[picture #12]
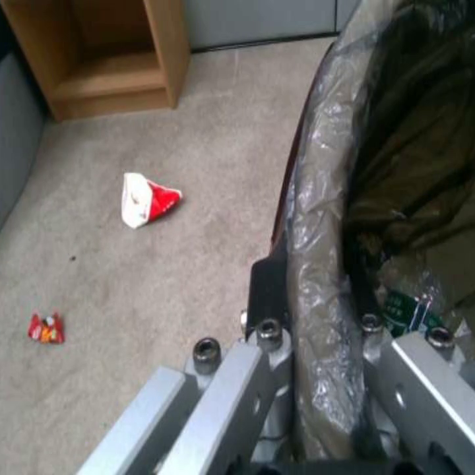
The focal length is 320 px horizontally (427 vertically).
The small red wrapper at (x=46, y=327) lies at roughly 657 millimeters from the camera.
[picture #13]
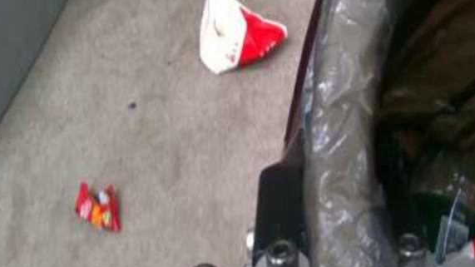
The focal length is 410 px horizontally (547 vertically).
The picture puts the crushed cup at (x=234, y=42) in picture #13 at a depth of 690 millimeters.
